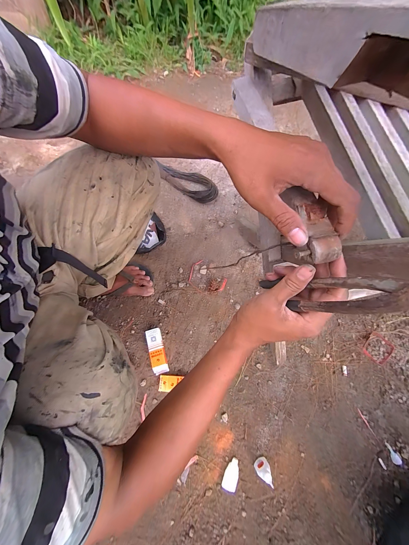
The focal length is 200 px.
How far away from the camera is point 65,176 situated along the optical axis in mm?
336

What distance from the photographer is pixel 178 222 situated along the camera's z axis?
733 mm

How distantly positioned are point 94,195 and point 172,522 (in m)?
0.71

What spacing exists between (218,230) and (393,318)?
1.975 feet

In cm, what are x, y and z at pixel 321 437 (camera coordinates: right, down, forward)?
(29.1, 40.9, 48.9)

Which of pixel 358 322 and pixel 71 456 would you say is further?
pixel 358 322

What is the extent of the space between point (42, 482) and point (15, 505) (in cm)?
1.6

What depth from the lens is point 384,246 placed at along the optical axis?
7.78 inches

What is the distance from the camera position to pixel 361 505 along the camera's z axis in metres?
0.45

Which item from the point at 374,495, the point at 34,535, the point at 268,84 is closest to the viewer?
the point at 34,535

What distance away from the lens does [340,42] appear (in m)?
0.14

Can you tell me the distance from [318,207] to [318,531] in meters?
0.68

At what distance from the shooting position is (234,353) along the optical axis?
0.25m

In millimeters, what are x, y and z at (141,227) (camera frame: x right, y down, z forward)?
(-147, -106, 464)

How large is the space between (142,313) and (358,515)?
2.302 ft

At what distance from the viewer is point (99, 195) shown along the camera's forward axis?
13.50 inches

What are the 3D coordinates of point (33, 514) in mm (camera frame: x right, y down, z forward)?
(-128, 181, 148)

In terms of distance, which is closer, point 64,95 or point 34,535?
point 34,535

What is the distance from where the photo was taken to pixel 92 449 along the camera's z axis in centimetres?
19.9

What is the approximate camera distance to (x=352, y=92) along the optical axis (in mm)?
271

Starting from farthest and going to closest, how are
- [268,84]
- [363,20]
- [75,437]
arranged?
[268,84], [75,437], [363,20]

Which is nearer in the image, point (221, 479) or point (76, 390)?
point (76, 390)

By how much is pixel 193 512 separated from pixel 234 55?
198.2cm
